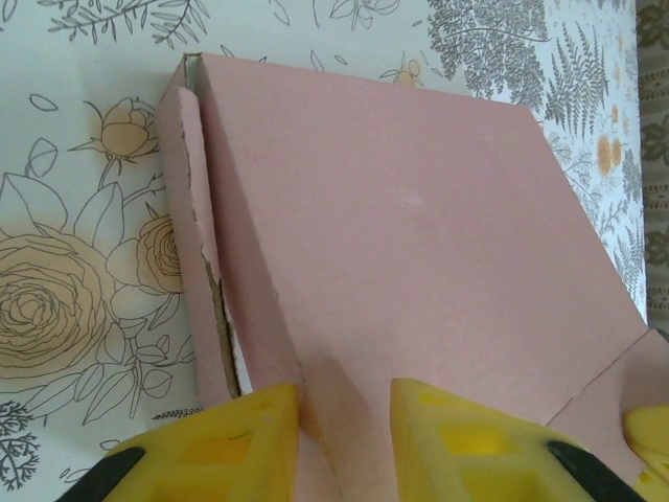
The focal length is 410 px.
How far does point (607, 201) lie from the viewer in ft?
1.353

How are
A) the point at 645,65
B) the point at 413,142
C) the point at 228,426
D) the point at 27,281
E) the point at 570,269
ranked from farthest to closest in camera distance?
the point at 645,65, the point at 570,269, the point at 413,142, the point at 27,281, the point at 228,426

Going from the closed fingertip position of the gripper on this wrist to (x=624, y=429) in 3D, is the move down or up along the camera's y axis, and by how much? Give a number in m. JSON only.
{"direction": "down", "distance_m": 0.031}

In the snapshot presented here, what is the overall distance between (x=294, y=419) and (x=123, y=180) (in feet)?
0.285

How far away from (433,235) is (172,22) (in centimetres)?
11.0

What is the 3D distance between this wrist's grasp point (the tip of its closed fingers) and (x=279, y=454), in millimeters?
27

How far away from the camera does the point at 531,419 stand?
131 millimetres

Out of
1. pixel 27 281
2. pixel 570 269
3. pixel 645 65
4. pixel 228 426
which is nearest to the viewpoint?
pixel 228 426

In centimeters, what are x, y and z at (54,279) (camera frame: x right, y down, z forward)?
(-7.8, 0.8, 11.1)

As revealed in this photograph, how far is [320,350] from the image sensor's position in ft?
0.327

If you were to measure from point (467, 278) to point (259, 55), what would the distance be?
11.0 cm

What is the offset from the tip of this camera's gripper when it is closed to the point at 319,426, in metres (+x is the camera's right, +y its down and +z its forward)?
(-0.006, 0.005, -0.002)

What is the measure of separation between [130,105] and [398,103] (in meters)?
0.095

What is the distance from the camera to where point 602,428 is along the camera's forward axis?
145 mm

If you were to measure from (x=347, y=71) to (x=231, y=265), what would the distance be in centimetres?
11.1

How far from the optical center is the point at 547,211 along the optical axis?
19.4 centimetres

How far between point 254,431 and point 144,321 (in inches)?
2.90

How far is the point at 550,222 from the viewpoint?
19.2 centimetres

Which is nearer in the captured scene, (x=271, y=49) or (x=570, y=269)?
(x=271, y=49)

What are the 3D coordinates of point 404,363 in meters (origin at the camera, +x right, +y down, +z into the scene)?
(0.018, 0.031, 0.112)

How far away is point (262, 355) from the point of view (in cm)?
10.7

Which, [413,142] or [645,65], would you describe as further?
[645,65]

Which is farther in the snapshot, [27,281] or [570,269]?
[570,269]

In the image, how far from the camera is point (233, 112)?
11.2 cm

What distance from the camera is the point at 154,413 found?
0.128 meters

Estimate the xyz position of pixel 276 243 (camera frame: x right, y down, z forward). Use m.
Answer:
(-0.016, -0.002, 0.105)

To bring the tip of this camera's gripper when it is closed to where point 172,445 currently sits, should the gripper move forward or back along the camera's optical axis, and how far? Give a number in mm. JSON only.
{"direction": "back", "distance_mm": 28}
